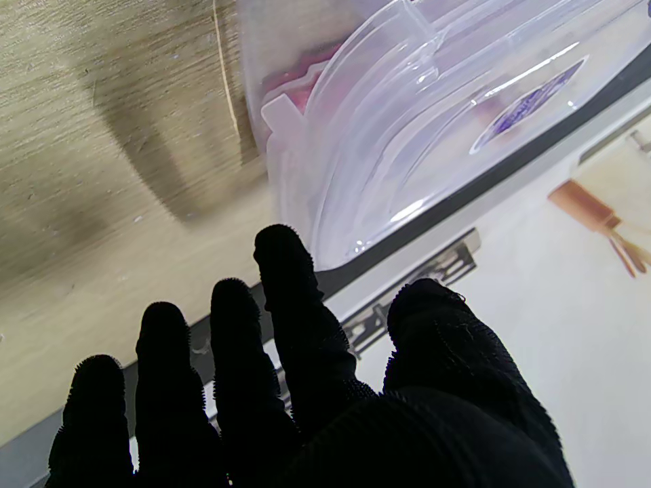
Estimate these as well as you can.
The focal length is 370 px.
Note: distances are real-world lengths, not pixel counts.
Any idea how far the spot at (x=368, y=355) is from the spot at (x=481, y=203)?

27.3 centimetres.

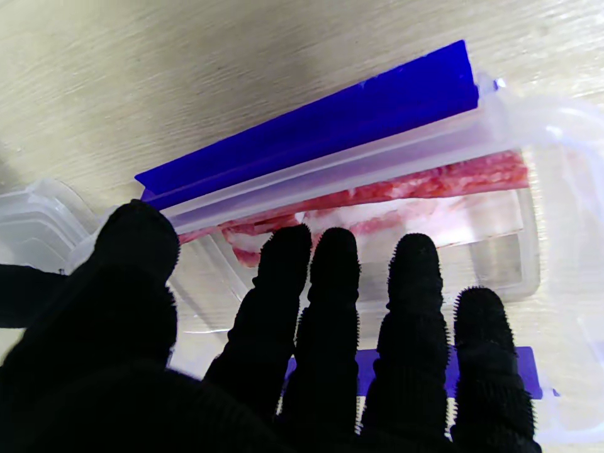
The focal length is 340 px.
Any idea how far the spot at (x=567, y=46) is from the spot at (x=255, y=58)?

11.1 centimetres.

